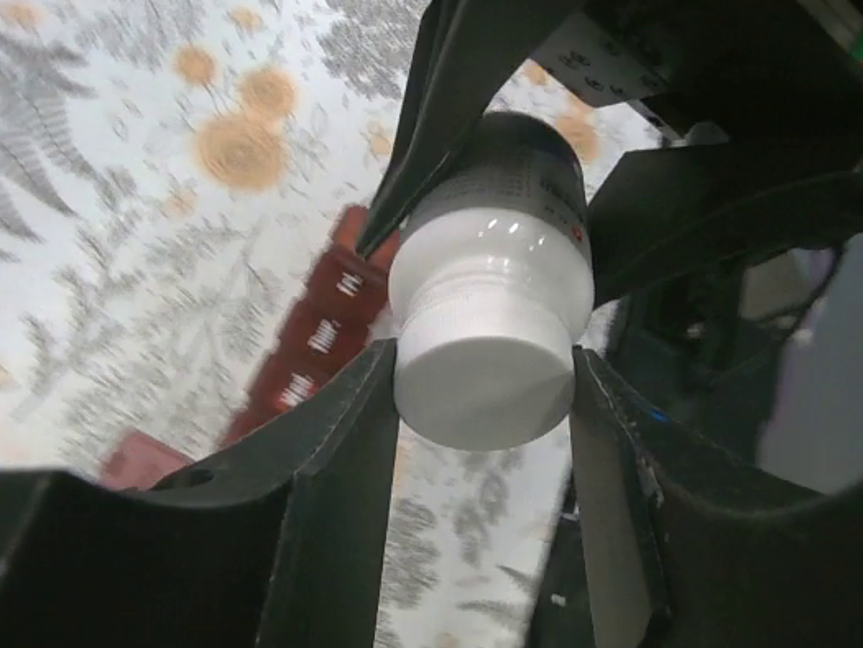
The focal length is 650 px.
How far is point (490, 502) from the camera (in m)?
0.331
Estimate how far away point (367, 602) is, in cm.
10.8
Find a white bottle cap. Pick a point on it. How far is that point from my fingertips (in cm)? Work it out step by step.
Where the fingertips would meet: at (485, 360), depth ≈ 14.9 cm
White bottle cap: at (484, 365), depth ≈ 12.7 cm
Forward = object depth - fingertip depth = 12.7 - 14.9 = -2.2 cm
Right of the fingertips ≈ 0.0 cm
Down from the fingertips ≈ -0.2 cm
Distance = √(forward² + right² + down²) = √((-2.2)² + 0.0² + (-0.2)²) = 2.2 cm
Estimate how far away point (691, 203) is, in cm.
15.9
